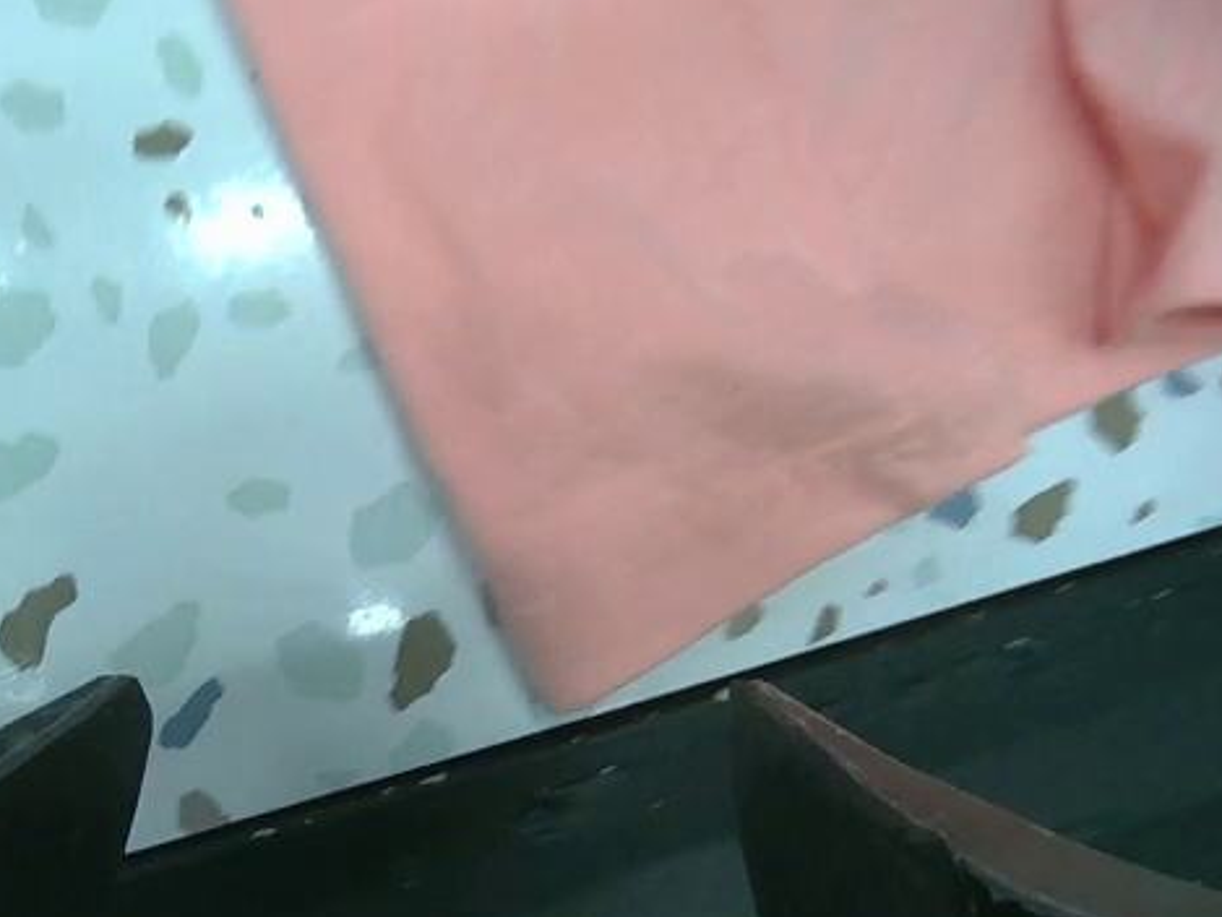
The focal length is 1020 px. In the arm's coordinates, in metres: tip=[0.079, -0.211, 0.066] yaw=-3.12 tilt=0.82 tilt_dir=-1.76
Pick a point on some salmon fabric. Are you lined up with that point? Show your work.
Salmon fabric: pixel (736, 222)
Spot straight below the gripper: (380, 655)
Gap right in the image ~ 0.075 m
Gap up in the image ~ 0.090 m
Image right, in the arm's axes = (cos(yaw), sin(yaw)) = (cos(-3.12), sin(-3.12)) = (-1.000, -0.022)
Image up, in the arm's axes = (-sin(yaw), cos(yaw)) = (0.022, -1.000)
Move = gap right * image right + gap up * image up = 0.075 * (-1.000, -0.022) + 0.090 * (0.022, -1.000) = (-0.073, -0.092) m
Goal = tip + move = (0.079, -0.211) + (-0.073, -0.092) = (0.006, -0.303) m
Length of the move = sqrt((-0.073)**2 + (-0.092)**2) = 0.117 m
Lined up (within 0.02 m)? 0.117 >= 0.02, so no
